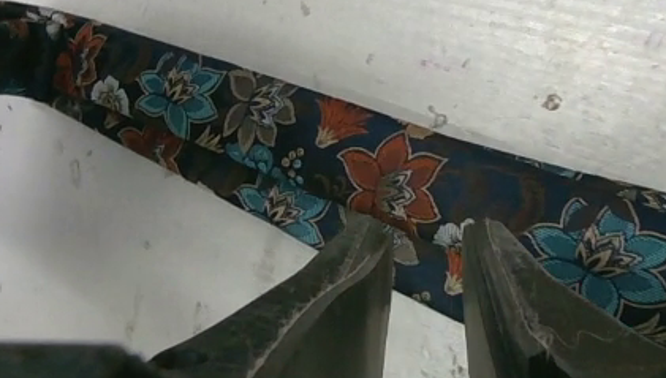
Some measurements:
<question>Can you tell if point x=18, y=147 is closer to the camera than point x=646, y=40? (yes/no)</question>
<answer>no</answer>
<question>Depth ordering question: point x=325, y=369 in front of point x=21, y=158 relative to the camera? (yes/no)</question>
<answer>yes</answer>
<question>If you measured straight from point x=18, y=147 to point x=494, y=65 with a ruler, what would you get?</question>
<answer>approx. 0.234 m</answer>
<question>What's the straight distance from point x=21, y=158 over to point x=646, y=40?</question>
<answer>approx. 0.277 m</answer>
<question>Depth of point x=495, y=89 from the viewer?</question>
<answer>approx. 0.203 m</answer>
<question>Camera-to-point x=494, y=65 range?</question>
<answer>approx. 0.203 m</answer>
